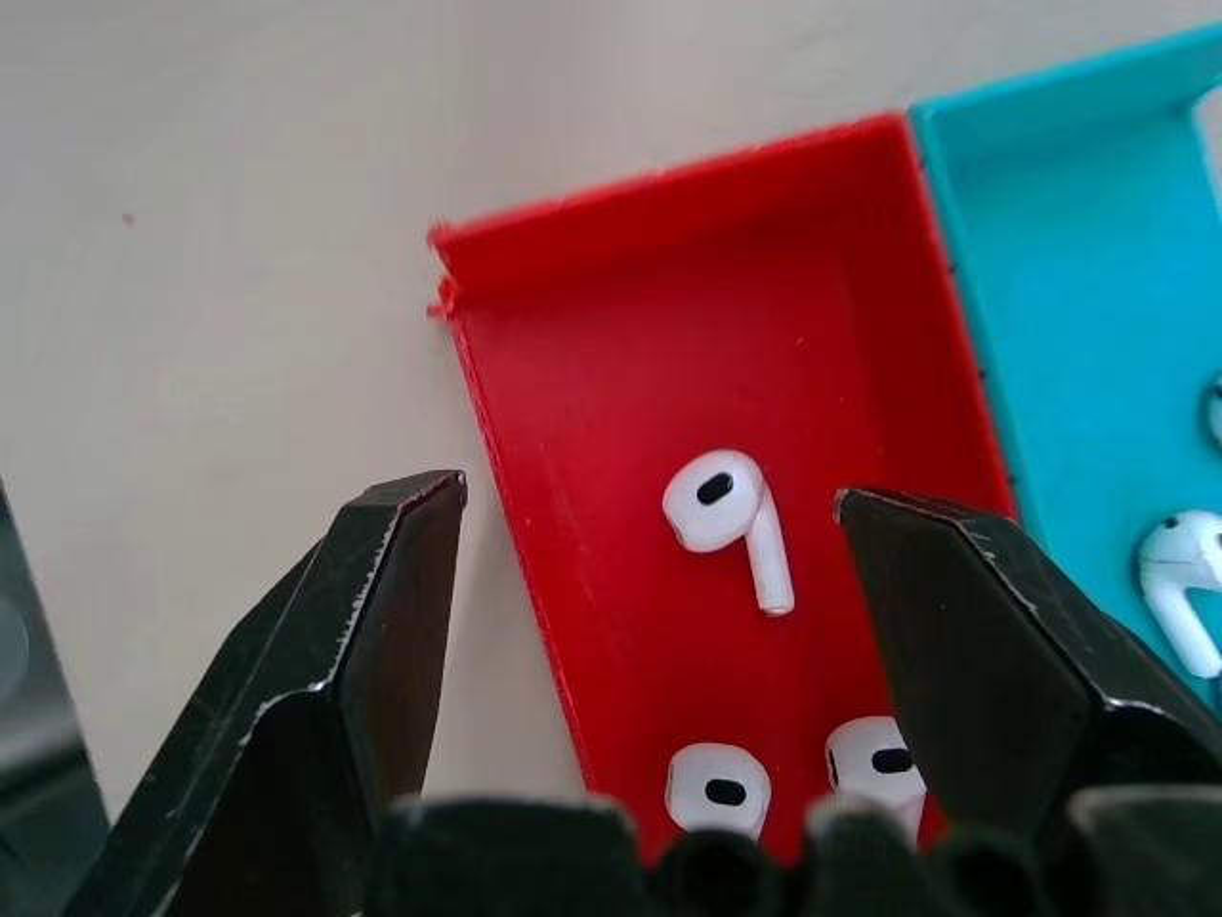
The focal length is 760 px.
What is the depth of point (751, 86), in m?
0.135
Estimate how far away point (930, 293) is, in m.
0.112
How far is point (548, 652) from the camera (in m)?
0.123
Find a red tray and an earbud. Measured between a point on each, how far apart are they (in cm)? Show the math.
Red tray: pixel (753, 300), depth ~ 13.2 cm
Earbud: pixel (1180, 553), depth ~ 12.9 cm
Offset across the image ~ 8.6 cm
Depth offset = 13.2 - 12.9 = 0.3 cm
Total distance = sqrt(offset across the image**2 + depth offset**2) = sqrt(8.6**2 + 0.3**2) = 8.6 cm
